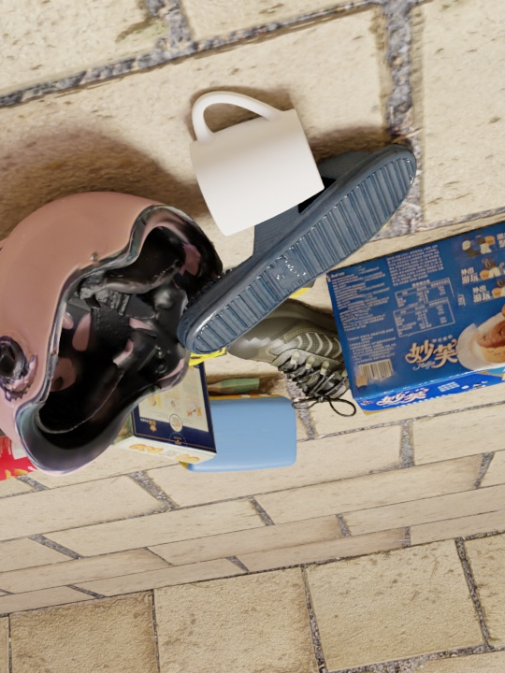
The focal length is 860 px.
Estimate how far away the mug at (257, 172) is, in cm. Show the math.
Edges: (211, 91), (260, 223)
Real span across the line of sight ≈ 11.2 cm
Span in pixels = √((260 - 211)² + (223 - 91)²) = 141 px
Distance from the camera = focal length × real span / span in pixels = 860 × 11.2 / 141 = 68.3 cm
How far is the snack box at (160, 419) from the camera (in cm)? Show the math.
Edges: (116, 439), (214, 439)
Real span across the line of sight ≈ 11.8 cm
Span in pixels = 214 - 116 = 98 px
Distance from the camera = focal length × real span / span in pixels = 860 × 11.8 / 98 = 103.6 cm
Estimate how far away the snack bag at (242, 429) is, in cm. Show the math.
Edges: (187, 465), (295, 461)
Real span across the line of sight ≈ 15.7 cm
Span in pixels = √((295 - 187)² + (465 - 461)²) = 108 px
Distance from the camera = focal length × real span / span in pixels = 860 × 15.7 / 108 = 125.0 cm
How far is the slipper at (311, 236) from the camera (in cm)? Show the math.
Edges: (400, 145), (193, 352)
Real span across the line of sight ≈ 26.0 cm
Span in pixels = √((400 - 193)² + (352 - 145)²) = 293 px
Distance from the camera = focal length × real span / span in pixels = 860 × 26.0 / 293 = 76.3 cm
